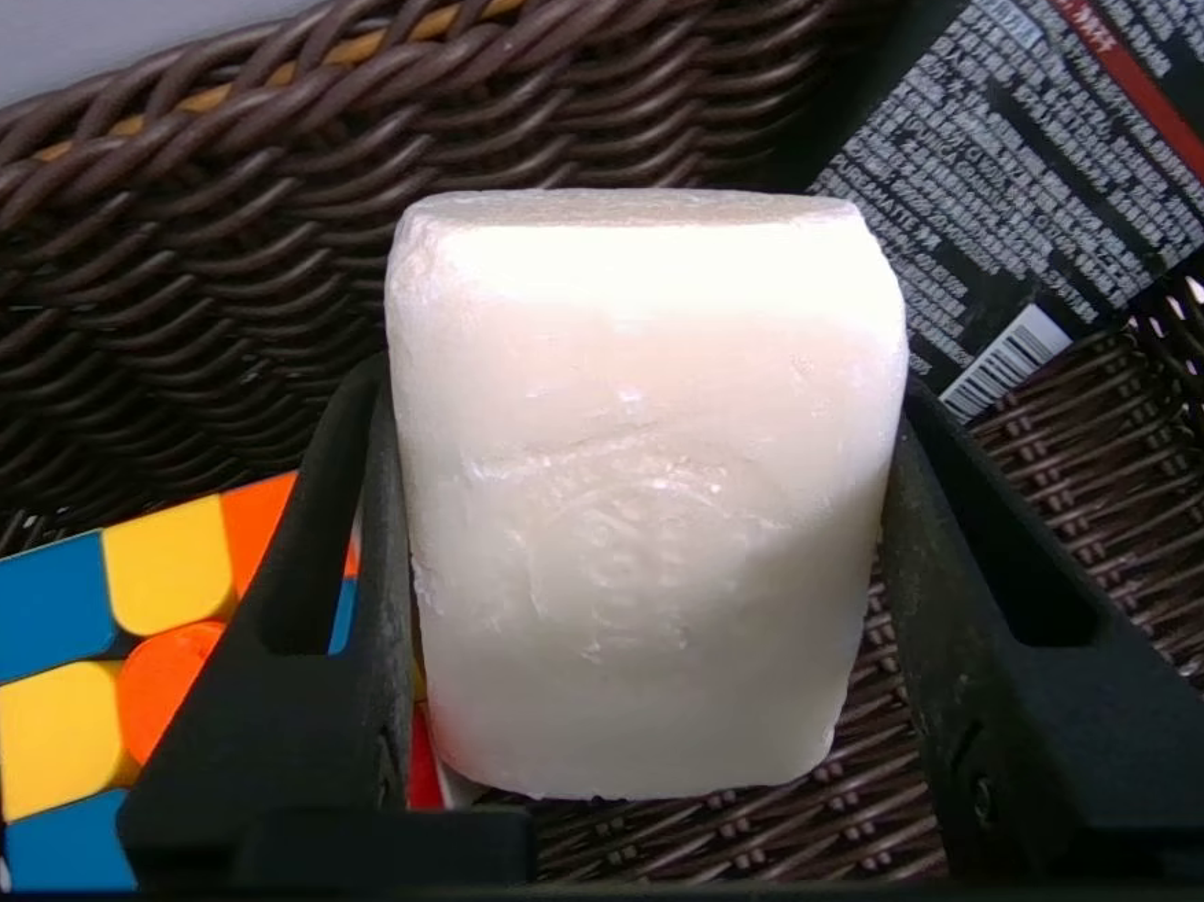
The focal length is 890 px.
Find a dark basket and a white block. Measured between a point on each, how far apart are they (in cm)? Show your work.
Dark basket: pixel (36, 320), depth: about 12.5 cm
White block: pixel (645, 337), depth: about 10.2 cm
Difference in the image plane: about 8.5 cm
Depth difference = 12.5 - 10.2 = 2.3 cm
Distance = sqrt(difference in the image plane^2 + depth difference^2) = sqrt(8.5^2 + 2.3^2) = 8.8 cm
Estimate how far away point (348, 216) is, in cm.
12.6
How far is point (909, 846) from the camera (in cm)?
16.7
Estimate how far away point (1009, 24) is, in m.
0.110
